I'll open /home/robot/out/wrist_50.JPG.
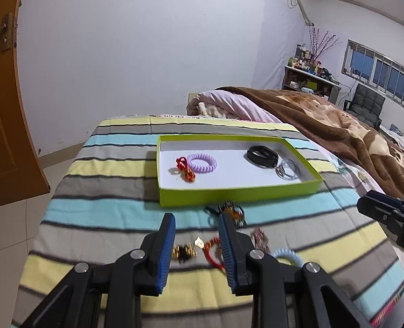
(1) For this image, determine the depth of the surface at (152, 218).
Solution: 22.8 centimeters
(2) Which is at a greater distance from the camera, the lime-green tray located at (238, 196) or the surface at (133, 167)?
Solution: the surface at (133, 167)
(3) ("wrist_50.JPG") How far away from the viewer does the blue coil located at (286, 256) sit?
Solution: 19.7 centimeters
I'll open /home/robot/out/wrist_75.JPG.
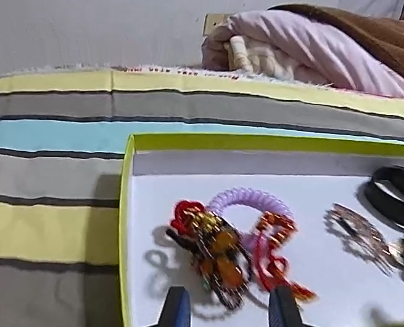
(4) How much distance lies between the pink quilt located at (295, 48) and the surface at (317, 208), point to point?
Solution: 45.5 centimeters
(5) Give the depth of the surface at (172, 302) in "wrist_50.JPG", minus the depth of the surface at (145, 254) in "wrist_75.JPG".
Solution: -6.1 centimeters
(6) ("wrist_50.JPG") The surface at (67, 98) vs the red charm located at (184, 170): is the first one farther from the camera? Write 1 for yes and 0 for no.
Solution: 1
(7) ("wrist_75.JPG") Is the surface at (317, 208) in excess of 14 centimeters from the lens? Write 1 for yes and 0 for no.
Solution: 1
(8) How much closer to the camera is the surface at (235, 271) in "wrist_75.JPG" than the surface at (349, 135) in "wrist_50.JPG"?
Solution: 48.1 centimeters
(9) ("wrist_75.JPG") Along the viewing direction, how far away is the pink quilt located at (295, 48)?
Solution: 63.2 centimeters
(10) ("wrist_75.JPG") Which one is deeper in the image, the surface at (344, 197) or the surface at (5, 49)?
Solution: the surface at (5, 49)
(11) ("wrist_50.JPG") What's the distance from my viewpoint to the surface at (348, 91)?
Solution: 184.5 centimeters
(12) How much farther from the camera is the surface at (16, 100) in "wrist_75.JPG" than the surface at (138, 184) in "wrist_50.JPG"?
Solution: 5.4 centimeters
